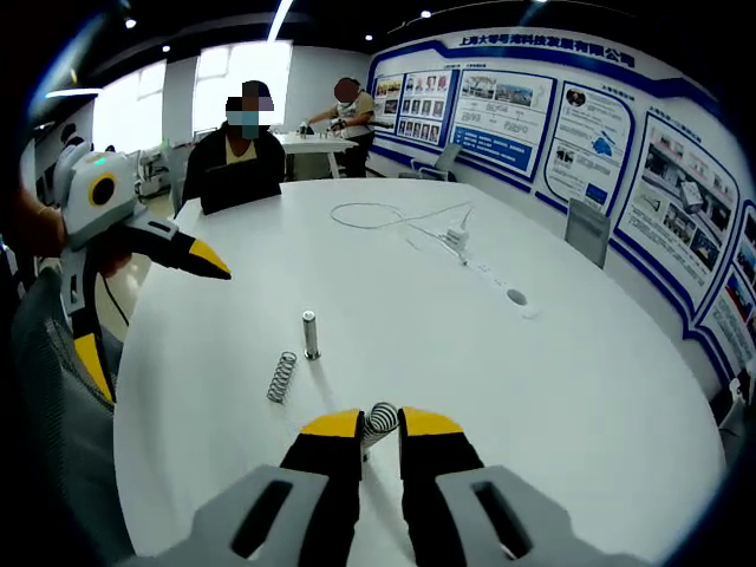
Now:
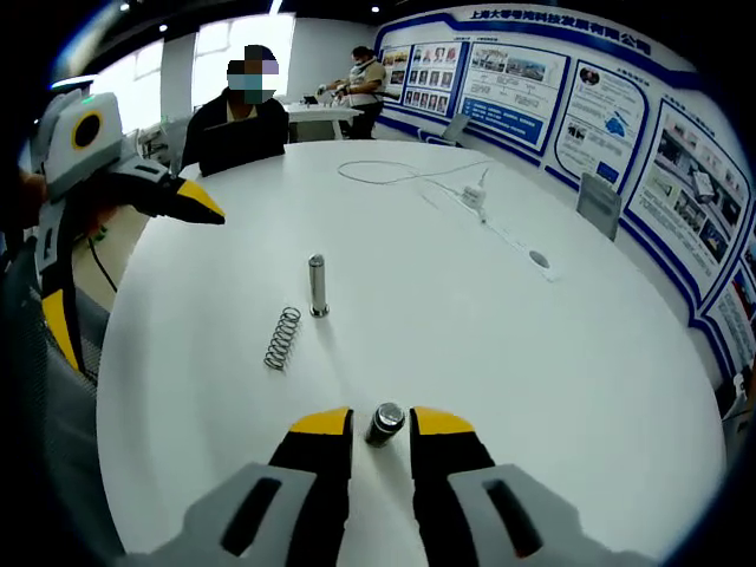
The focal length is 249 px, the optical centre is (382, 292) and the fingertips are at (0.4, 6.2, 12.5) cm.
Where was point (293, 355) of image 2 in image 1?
[291, 391]
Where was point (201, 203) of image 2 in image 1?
[210, 262]
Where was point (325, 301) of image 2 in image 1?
[317, 348]
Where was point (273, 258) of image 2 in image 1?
[272, 304]
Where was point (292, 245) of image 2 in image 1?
[289, 288]
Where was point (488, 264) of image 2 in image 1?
[465, 306]
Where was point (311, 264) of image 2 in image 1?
[304, 318]
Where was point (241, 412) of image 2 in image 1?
[248, 437]
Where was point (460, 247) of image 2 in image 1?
[439, 292]
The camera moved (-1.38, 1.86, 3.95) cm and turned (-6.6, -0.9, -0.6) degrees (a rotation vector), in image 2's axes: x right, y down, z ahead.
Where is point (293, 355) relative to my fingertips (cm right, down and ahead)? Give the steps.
In image 1: (291, 391)
Lens distortion: small
Corrected for the turn = (291, 391) rotated by (6.6, 0.9, 0.6) degrees = (298, 358)
Parallax in x = 298 - 293 = 5 px, too small to triangulate
Estimated depth ~ 18.0 cm
Right of the camera ~ -6.9 cm
Down from the camera ~ 4.9 cm
Offset = (right, down, depth) - fingertips = (-6.9, 4.9, 18.0) - (0.4, 6.2, 12.5) = (-7.3, -1.3, 5.5) cm
Would the fingertips close on that exact spot? no
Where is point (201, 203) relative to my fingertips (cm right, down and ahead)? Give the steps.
In image 1: (210, 262)
Lens distortion: too large to triangulate
Estimated depth ~ 14.0 cm
Right of the camera ~ -13.4 cm
Down from the camera ~ -6.6 cm
Offset = (right, down, depth) - fingertips = (-13.4, -6.6, 14.0) - (0.4, 6.2, 12.5) = (-13.8, -12.8, 1.5) cm
Would the fingertips close on that exact spot? no
